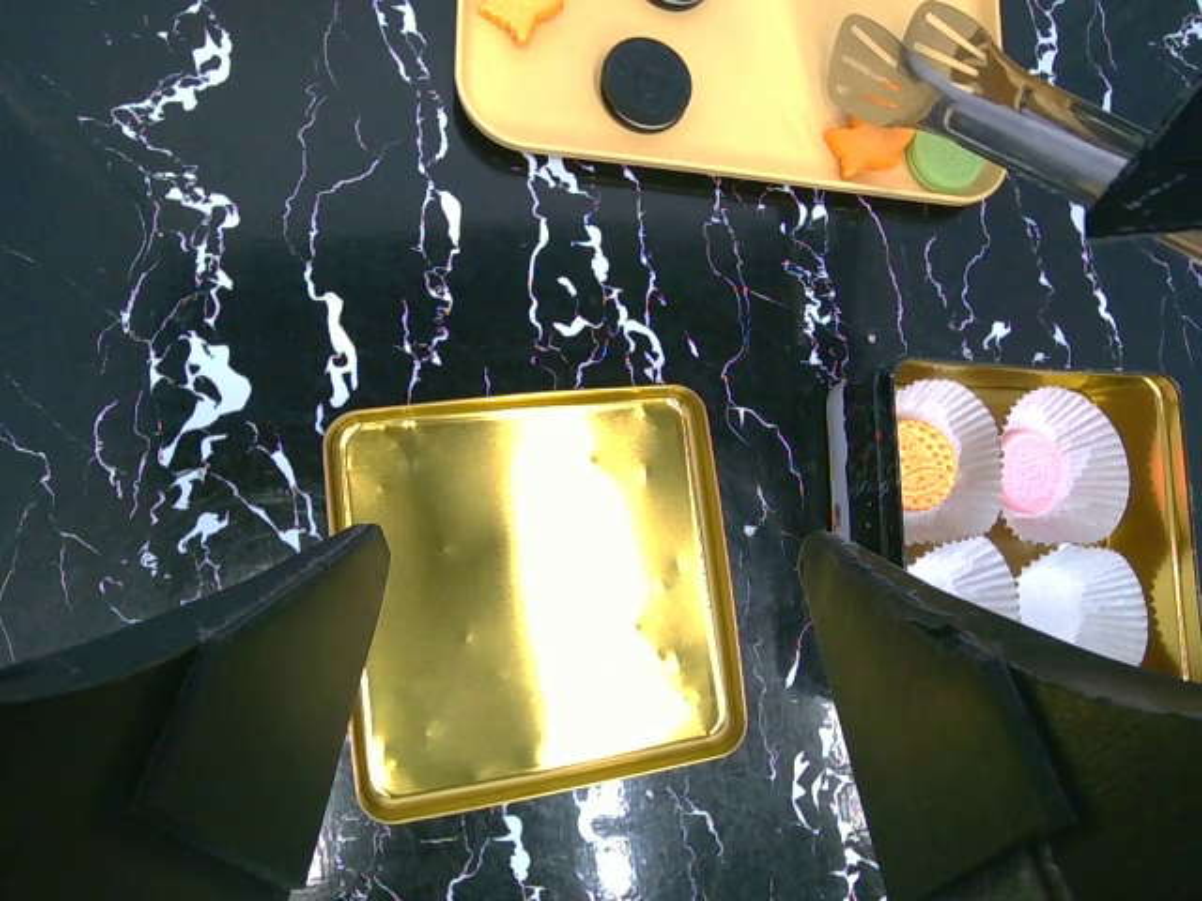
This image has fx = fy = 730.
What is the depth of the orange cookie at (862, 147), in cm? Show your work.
Real size ≈ 4.6 cm
Edge pixels: (833, 155), (912, 135)
Apparent size = √((912 − 833)² + (155 − 135)²) = 81 px
Depth = focal length × real size ÷ apparent size = 730 × 4.6 ÷ 81 = 41.5 cm
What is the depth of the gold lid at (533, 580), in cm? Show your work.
Real size ≈ 17.9 cm
Edge pixels: (515, 396), (555, 792)
Apparent size = √((555 − 515)² + (792 − 396)²) = 398 px
Depth = focal length × real size ÷ apparent size = 730 × 17.9 ÷ 398 = 32.8 cm
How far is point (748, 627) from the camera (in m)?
0.358
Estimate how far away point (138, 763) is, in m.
0.070
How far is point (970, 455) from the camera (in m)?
0.376
